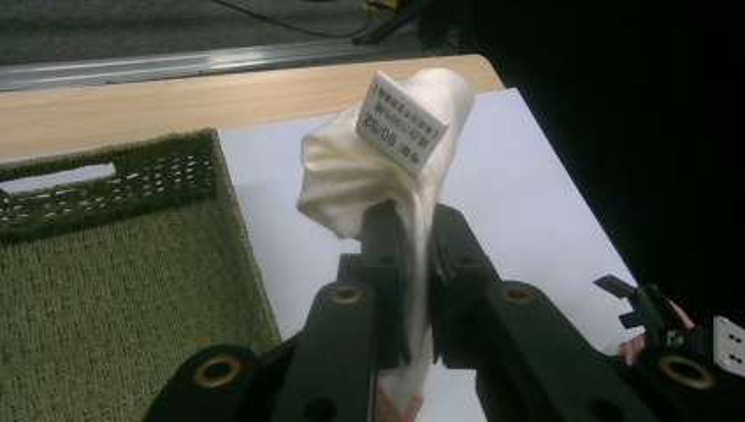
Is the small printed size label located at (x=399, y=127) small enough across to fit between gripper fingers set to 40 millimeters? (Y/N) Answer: Y
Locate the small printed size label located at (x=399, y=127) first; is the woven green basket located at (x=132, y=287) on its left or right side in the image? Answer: left
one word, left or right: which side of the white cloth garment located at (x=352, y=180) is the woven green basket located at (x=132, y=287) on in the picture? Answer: left
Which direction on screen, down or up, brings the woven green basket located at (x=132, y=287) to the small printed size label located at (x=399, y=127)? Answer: up
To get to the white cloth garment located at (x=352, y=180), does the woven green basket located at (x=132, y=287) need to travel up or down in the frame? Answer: up
